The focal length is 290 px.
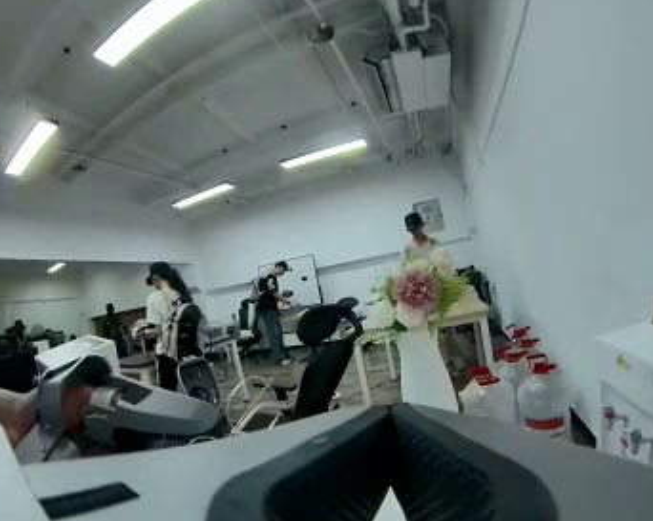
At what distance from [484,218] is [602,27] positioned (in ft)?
10.22

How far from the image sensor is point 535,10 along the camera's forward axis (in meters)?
0.82

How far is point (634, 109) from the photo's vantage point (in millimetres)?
474

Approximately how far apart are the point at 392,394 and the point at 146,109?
170.95 inches

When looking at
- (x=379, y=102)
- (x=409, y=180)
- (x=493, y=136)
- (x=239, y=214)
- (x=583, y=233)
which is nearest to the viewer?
(x=583, y=233)

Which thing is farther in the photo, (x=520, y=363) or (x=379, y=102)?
(x=379, y=102)

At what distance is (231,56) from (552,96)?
3.03 m

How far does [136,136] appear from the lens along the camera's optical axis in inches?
146.92

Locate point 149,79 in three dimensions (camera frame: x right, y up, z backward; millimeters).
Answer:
(-2100, 2014, -2865)

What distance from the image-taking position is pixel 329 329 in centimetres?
114.5

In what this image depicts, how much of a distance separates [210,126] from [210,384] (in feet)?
11.21

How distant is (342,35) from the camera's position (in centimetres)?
242.9

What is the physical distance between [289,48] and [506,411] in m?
3.48

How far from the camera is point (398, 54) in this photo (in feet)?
7.10

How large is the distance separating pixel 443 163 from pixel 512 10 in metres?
3.99

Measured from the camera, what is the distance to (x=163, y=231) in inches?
221.48

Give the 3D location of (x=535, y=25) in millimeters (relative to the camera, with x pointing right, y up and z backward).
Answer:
(891, 1106, -875)

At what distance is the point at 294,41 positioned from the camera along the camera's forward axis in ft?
8.28

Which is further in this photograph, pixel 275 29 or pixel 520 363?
pixel 275 29

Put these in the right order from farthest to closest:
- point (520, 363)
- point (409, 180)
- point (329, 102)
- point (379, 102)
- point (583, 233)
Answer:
point (409, 180) > point (329, 102) > point (379, 102) > point (520, 363) > point (583, 233)

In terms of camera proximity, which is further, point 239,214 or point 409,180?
point 239,214

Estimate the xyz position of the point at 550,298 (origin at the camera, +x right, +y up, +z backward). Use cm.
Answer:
(143.5, -25.6, -149.9)

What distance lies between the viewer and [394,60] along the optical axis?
7.340 feet
